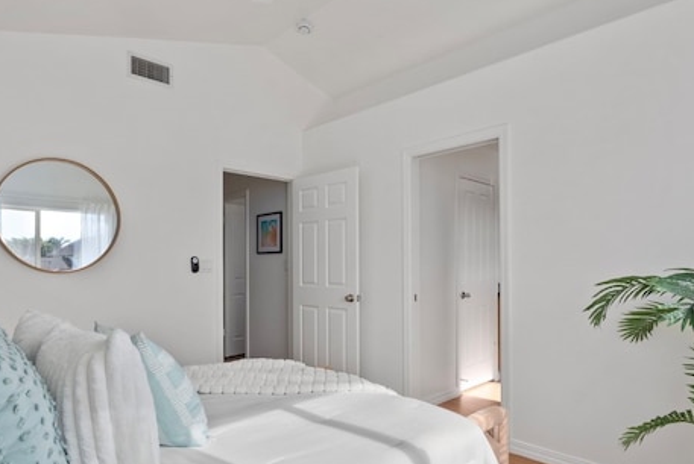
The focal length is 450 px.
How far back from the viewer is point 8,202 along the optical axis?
105 inches

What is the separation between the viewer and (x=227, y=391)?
184cm

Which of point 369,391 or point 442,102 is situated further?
point 442,102

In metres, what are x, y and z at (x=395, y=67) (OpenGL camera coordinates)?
(0.39, 1.36, -3.92)

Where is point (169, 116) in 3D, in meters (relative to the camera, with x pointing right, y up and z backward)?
(-1.38, 0.89, -3.47)

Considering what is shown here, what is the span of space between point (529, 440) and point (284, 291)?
112 inches

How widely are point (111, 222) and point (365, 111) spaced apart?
2233 mm

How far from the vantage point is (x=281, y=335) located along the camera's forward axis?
4.89m

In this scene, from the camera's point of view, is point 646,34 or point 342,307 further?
point 342,307

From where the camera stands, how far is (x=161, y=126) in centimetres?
342

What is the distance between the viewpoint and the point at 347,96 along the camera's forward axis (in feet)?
14.4

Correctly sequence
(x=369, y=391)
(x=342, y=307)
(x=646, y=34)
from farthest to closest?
1. (x=342, y=307)
2. (x=646, y=34)
3. (x=369, y=391)

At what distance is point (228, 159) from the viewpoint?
382 centimetres

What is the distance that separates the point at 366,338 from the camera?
3816 millimetres

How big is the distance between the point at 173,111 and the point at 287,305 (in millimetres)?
2315

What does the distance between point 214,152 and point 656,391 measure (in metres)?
3.35

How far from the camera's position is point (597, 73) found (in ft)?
9.15

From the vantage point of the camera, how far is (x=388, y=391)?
1.95 metres

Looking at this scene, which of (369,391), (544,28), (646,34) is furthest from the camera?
(544,28)

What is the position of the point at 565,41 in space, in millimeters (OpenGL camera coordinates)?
(1292, 1126, -2924)

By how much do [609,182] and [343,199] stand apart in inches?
76.3

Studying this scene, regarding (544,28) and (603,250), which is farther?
(544,28)

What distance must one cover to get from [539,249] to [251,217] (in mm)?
3442
